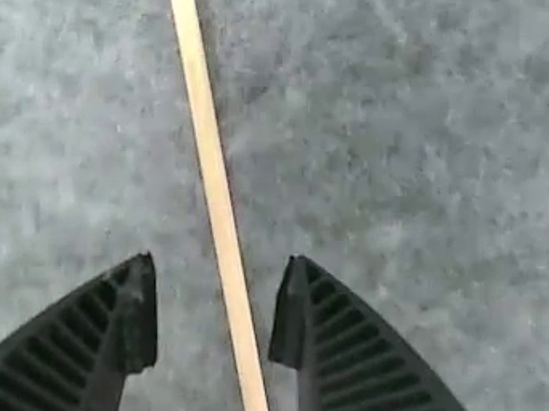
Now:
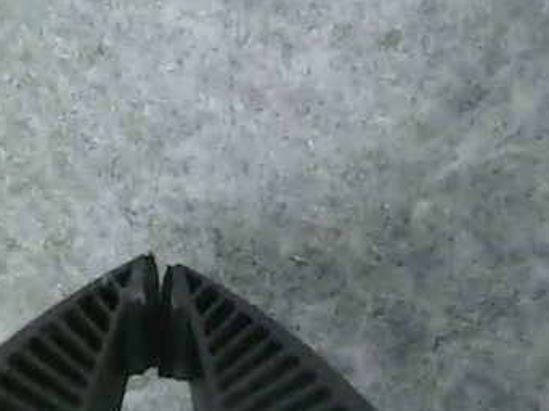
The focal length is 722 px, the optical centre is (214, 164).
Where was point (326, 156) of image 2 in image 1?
[134, 138]
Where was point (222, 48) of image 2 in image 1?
[38, 37]
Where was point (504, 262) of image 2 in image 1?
[279, 227]
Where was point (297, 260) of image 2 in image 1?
[108, 229]
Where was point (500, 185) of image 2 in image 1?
[280, 163]
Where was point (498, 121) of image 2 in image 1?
[283, 106]
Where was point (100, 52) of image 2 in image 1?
out of view
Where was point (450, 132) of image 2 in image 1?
[241, 116]
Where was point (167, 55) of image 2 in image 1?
out of view
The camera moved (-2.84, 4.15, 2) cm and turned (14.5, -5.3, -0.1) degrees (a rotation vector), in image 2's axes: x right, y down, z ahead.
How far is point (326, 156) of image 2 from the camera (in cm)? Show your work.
Same point in image 1: (134, 138)
Lens distortion: small
With the camera's turn undone = (134, 138) rotated by (-14.5, 5.3, 0.1) degrees = (200, 323)
Disparity in y = 323 - 156 = 167 px
Pixels from centre = 323 - 164 = 159 px
Depth = (focal length * move down - pixels from centre * move ahead) / disparity = (722 * 4.15 - 159 * 2) / 167 = (2996.3 - 318) / 167 = 2678.3 / 167 = 16.0 cm
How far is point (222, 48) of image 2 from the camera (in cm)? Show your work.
Same point in image 1: (38, 37)
Lens distortion: small
With the camera's turn undone = (38, 37) rotated by (-14.5, 5.3, 0.1) degrees = (109, 222)
Disparity in y = 222 - 48 = 174 px
Pixels from centre = 222 - 164 = 58 px
Depth = (focal length * move down - pixels from centre * move ahead) / disparity = (722 * 4.15 - 58 * 2) / 174 = (2996.3 - 116) / 174 = 2880.3 / 174 = 16.6 cm
